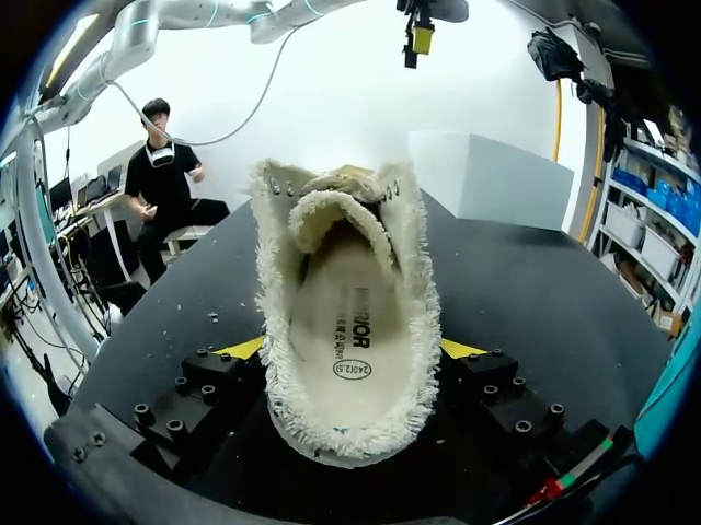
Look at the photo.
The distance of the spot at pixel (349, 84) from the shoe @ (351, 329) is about 63.2 in.
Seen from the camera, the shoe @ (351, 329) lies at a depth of 4.5 in.
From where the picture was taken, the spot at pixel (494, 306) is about 6.4 in away.
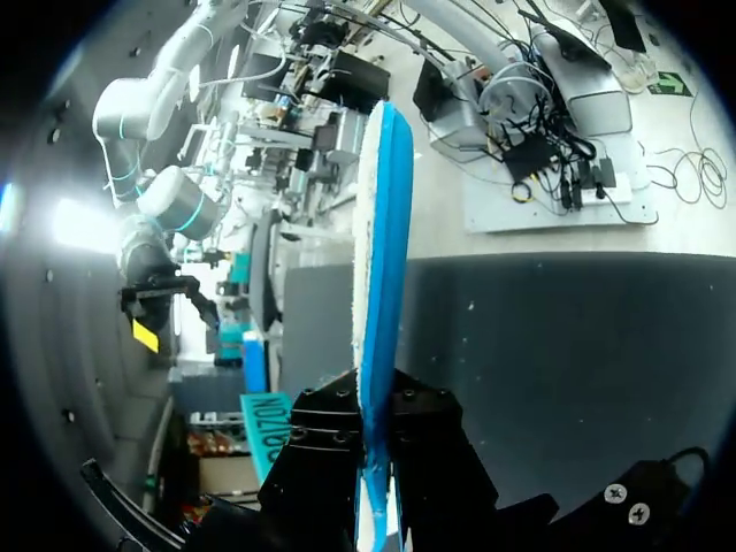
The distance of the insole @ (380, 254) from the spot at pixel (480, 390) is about 6.6 in.
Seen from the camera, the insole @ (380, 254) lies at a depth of 2.5 in.
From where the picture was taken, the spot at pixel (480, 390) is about 6.8 in away.
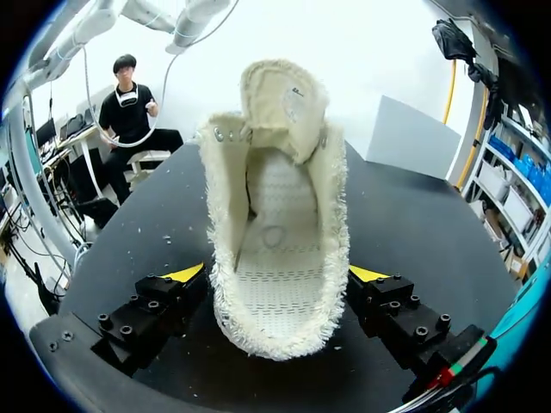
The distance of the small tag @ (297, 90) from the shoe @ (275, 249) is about 5.1 in.
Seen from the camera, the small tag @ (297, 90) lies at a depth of 5.0 in.
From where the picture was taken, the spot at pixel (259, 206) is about 7.1 in away.
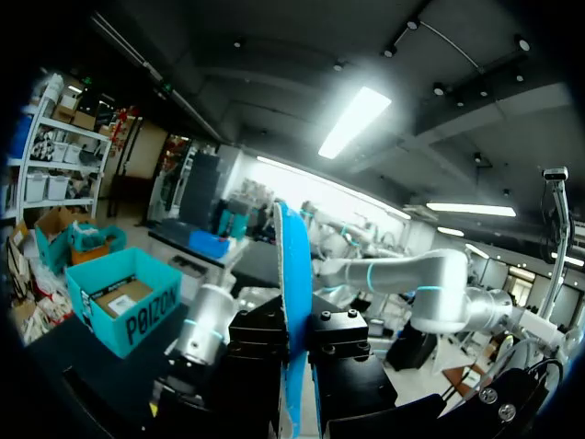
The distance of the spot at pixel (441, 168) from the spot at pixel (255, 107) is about 150.2 in.
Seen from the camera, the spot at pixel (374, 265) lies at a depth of 19.1 in.
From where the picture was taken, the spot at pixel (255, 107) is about 137.0 in away.
